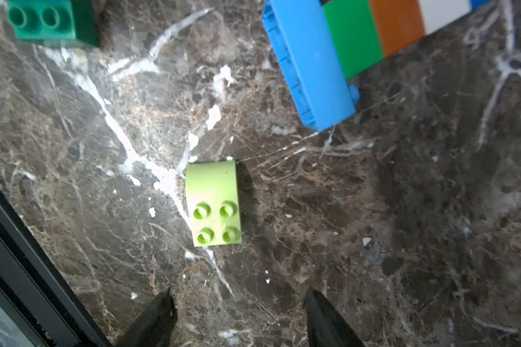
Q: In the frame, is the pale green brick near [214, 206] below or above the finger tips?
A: above
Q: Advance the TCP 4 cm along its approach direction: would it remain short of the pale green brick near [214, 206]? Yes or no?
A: yes
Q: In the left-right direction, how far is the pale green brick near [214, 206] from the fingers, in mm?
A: left by 15 mm
